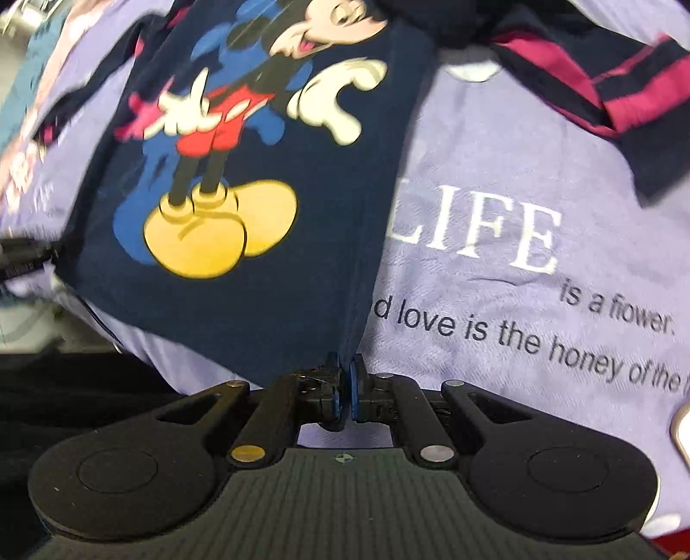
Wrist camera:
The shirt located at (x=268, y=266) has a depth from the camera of 17.8 centimetres.
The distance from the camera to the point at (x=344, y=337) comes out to 15.4 centimetres.
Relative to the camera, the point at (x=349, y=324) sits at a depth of 15.5 centimetres.
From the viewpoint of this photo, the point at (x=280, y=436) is 6.3 centimetres away.
